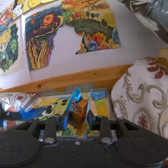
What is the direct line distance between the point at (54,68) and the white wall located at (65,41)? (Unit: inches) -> 6.2 inches.
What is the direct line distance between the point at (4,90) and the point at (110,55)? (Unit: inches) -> 27.3 inches.
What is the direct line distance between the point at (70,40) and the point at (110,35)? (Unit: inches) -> 8.0 inches.
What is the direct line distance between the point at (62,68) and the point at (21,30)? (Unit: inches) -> 15.2 inches.
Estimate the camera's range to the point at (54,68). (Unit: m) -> 0.496 metres.
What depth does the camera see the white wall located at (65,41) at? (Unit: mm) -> 460 millimetres.
